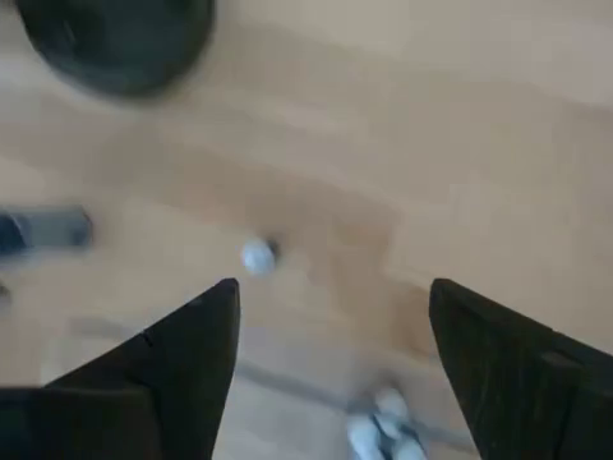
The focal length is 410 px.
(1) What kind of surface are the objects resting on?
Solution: A light wood-toned surface
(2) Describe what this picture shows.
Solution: A blurry view past two dark gripper fingers shows a dark rounded object, a dark cylindrical item and a few small pale objects on a light brown surface.
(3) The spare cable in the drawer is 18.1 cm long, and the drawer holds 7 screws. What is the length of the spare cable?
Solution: The spare cable is 18.1 cm long.
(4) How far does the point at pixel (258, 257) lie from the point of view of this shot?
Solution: The camera is 25.7 centimetres from the point at pixel (258, 257).
